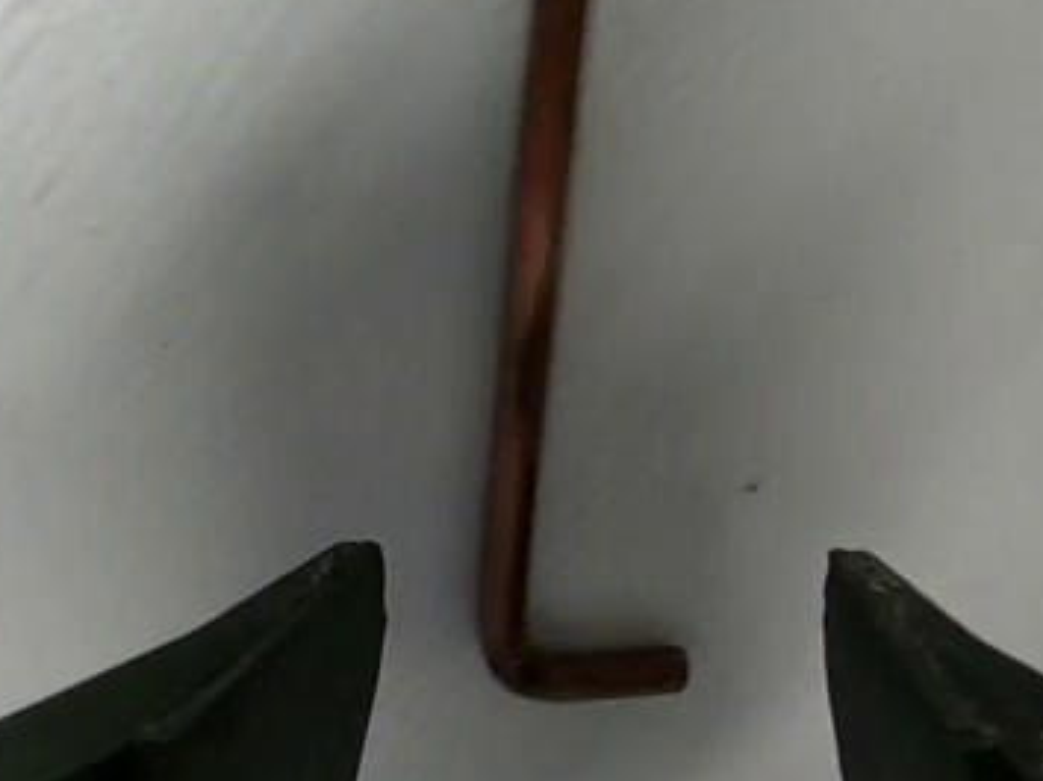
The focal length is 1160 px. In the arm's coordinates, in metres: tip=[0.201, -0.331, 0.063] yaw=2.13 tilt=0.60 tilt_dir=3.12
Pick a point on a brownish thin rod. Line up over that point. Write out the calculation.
Brownish thin rod: pixel (528, 670)
Where the gripper would land: (514, 447)
Error right in the picture ~ 0.001 m
Error up in the picture ~ -0.042 m
Picture right, in the arm's axes = (cos(yaw), sin(yaw)) = (cos(2.13), sin(2.13)) = (-0.531, 0.848)
Picture up, in the arm's axes = (-sin(yaw), cos(yaw)) = (-0.848, -0.531)
Move = error right * picture right + error up * picture up = 0.001 * (-0.531, 0.848) + (-0.042) * (-0.848, -0.531) = (0.035, 0.023) m
Target = tip + move = (0.201, -0.331) + (0.035, 0.023) = (0.236, -0.308) m
Distance to move = sqrt(0.035**2 + 0.023**2) = 0.042 m
Lined up to begin with (within 0.02 m)? 0.042 >= 0.02, so no
